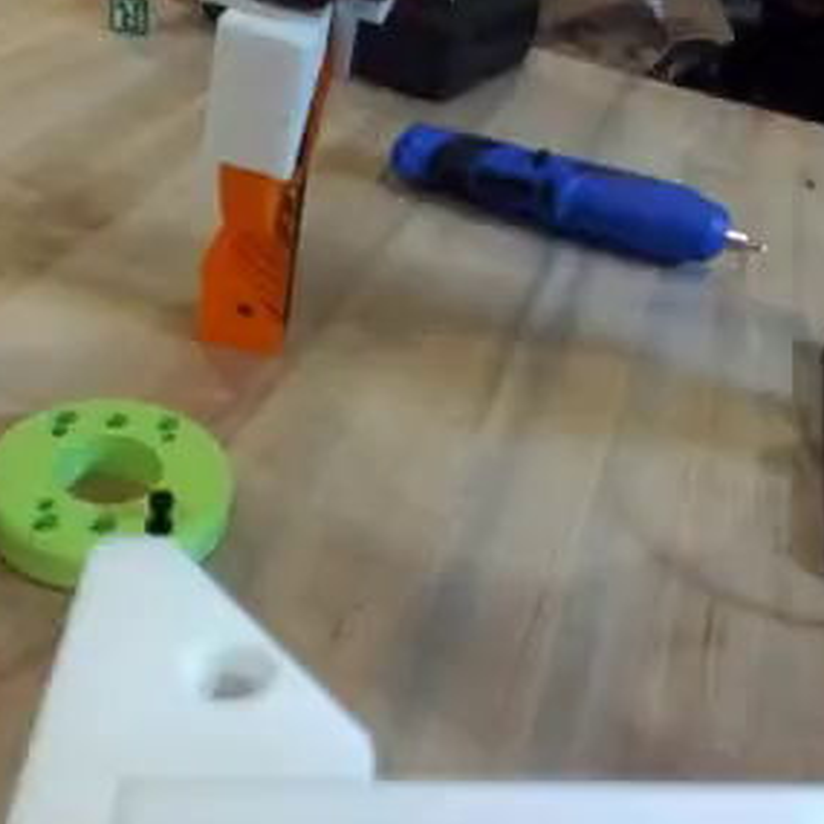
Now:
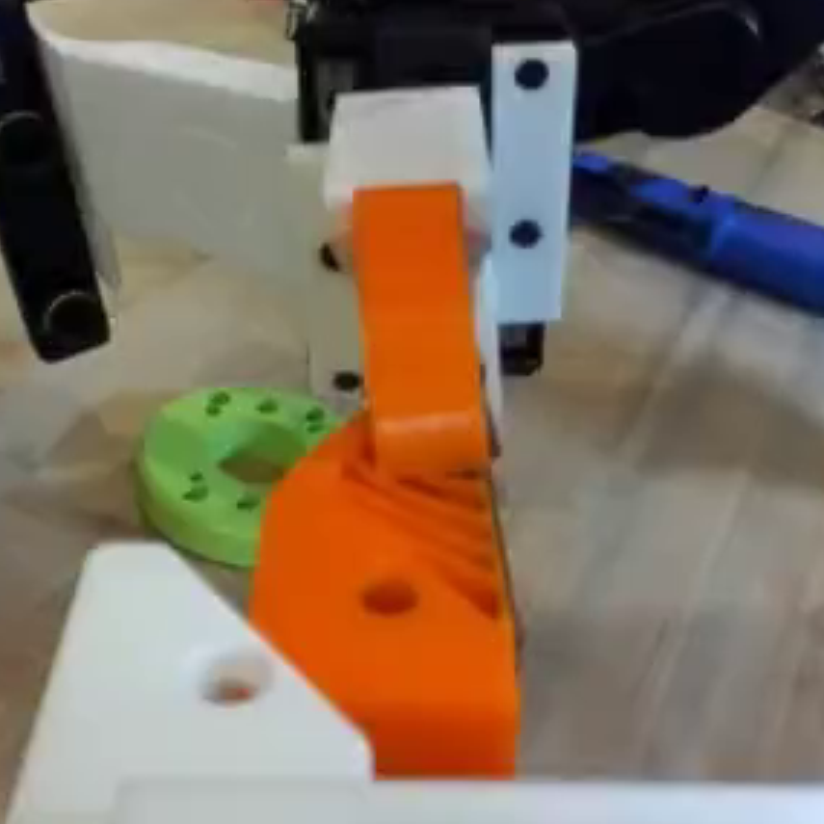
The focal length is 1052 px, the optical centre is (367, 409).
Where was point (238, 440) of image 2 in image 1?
[88, 460]
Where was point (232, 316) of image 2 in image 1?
[75, 328]
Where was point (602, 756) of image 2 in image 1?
[491, 737]
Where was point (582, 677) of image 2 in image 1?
[465, 660]
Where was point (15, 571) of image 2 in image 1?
out of view
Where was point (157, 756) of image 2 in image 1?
on the gripper
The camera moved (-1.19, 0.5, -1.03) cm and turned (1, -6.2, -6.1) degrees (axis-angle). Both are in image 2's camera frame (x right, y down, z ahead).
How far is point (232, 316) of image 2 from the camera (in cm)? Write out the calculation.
Same point in image 1: (75, 328)
Lens distortion: small
With the camera's turn undone = (75, 328) rotated by (-1, 6.2, 6.1) degrees = (204, 324)
Parallax in x = 204 − 232 = -28 px
Pixels from centre = 204 − 367 = -163 px
Depth = (focal length × move right − pixels from centre × move ahead) / parallax = (1052 × (-1.19) − (-163) × (-1.03)) / (-28) = (-1251.88 − 167.89) / (-28) = -1419.77 / (-28) = 50.7 cm
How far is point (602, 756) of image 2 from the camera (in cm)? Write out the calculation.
Same point in image 1: (491, 737)
Lens distortion: small
With the camera's turn undone = (491, 737) rotated by (-1, 6.2, 6.1) degrees = (571, 781)
Parallax in x = 571 − 602 = -31 px
Pixels from centre = 571 − 367 = 204 px
Depth = (focal length × move right − pixels from centre × move ahead) / parallax = (1052 × (-1.19) − 204 × (-1.03)) / (-31) = (-1251.88 − (-210.12)) / (-31) = -1041.76 / (-31) = 33.6 cm
